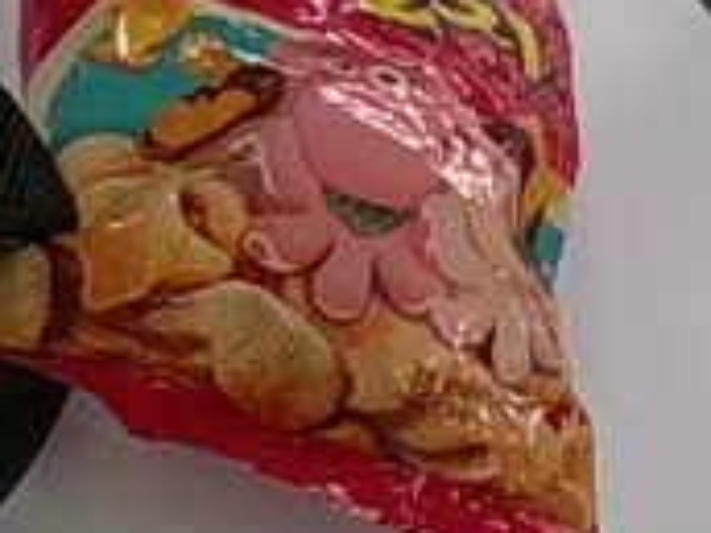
distance from camera to the spot at pixel 84,497? In cm, please. Digits only.
20.3
Give the depth of the spot at pixel 630,427 relative to the camera. In cm, please. Digits only.
29.0
Compute the depth of the spot at pixel 667,150 in camera coordinates. In cm, please. Digits only.
42.5
